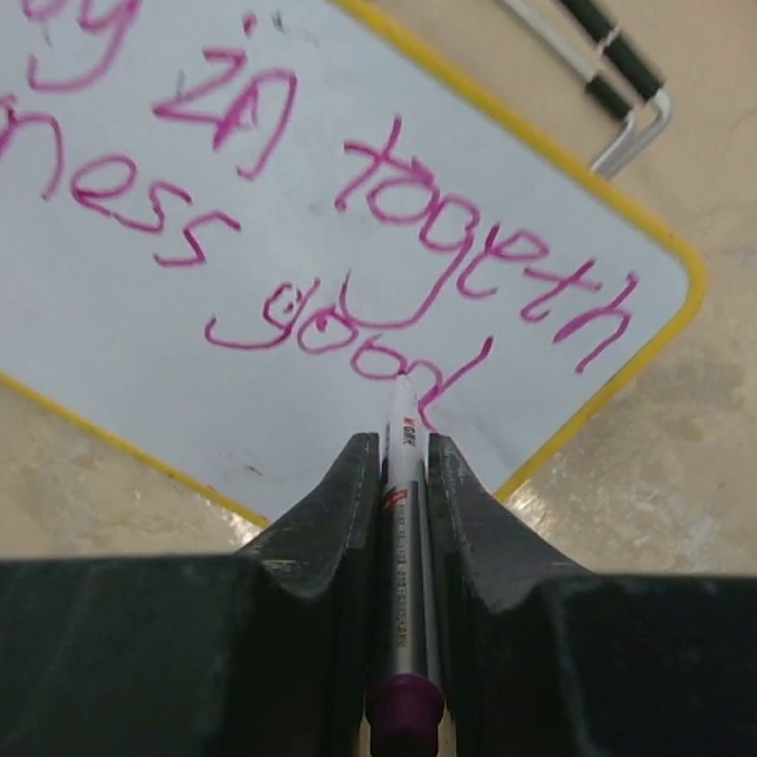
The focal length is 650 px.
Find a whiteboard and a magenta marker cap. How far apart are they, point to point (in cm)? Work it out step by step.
Whiteboard: pixel (187, 195), depth ≈ 23.8 cm
Magenta marker cap: pixel (407, 706), depth ≈ 8.2 cm
Gap in the image plane ≈ 13.5 cm
Depth gap = 23.8 - 8.2 = 15.6 cm
Total distance = √(gap in the image plane² + depth gap²) = √(13.5² + 15.6²) = 20.6 cm
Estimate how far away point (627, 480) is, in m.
0.33
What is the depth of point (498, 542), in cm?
8.5
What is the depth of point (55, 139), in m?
0.23
